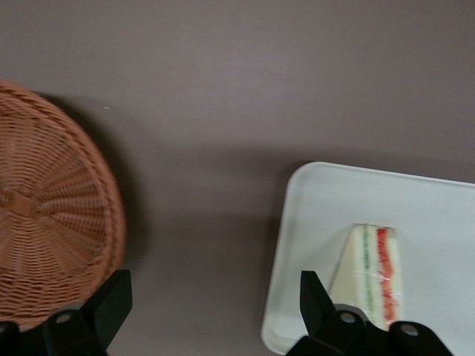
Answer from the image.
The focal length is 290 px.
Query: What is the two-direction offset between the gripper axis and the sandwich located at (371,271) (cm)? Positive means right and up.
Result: [+15.8, -7.0]
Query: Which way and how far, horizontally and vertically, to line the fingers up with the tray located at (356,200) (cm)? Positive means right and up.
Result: [+15.2, +0.1]
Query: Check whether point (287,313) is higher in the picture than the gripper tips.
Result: no
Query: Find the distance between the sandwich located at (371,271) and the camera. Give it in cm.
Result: 31.4
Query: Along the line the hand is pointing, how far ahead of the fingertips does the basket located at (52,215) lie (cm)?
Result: 20.0
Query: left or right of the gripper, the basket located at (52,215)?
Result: left
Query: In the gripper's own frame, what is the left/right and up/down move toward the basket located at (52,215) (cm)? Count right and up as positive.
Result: [-22.4, -2.3]
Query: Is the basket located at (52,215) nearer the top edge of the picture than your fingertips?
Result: yes
